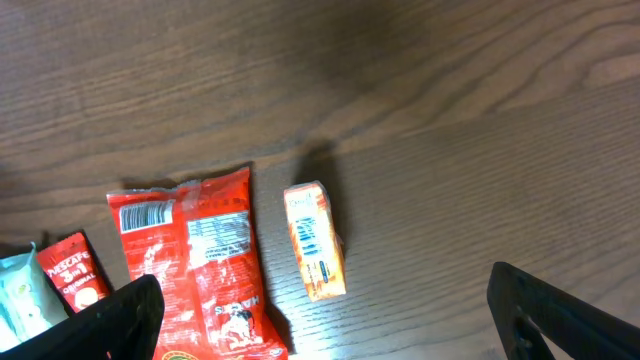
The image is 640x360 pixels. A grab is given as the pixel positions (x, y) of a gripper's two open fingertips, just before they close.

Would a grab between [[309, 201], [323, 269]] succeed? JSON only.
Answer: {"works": false, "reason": "too_narrow"}

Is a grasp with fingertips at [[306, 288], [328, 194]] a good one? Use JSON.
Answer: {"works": false, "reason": "finger_hits_object"}

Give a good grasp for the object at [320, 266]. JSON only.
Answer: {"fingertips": [[282, 242], [350, 227]]}

